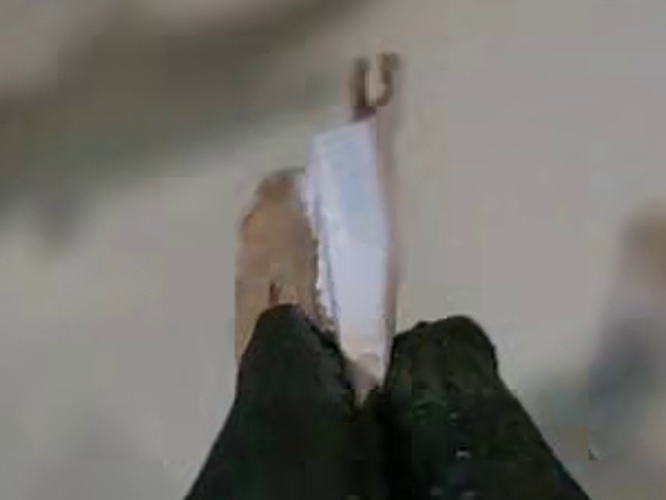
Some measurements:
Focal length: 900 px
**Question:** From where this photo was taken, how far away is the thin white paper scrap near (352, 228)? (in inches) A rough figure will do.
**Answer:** 4in

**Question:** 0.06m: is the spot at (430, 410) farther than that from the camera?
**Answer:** yes

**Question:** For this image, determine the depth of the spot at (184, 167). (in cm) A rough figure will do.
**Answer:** 22cm

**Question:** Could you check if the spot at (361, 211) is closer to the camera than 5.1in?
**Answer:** yes

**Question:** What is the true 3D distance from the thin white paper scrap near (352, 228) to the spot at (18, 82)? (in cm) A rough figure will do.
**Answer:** 18cm

